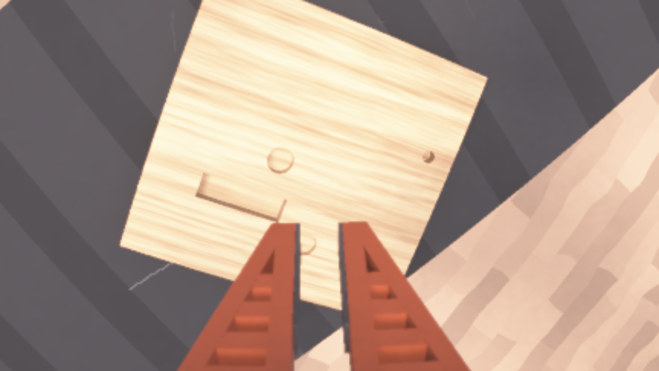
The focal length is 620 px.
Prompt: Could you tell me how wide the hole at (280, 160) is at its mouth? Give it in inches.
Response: about 0.4 inches

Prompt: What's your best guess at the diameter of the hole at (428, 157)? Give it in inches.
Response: about 0.2 inches

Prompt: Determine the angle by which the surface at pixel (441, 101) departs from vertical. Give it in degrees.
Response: about 90°

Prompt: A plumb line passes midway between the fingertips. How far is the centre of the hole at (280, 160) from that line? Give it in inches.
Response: about 0.9 inches

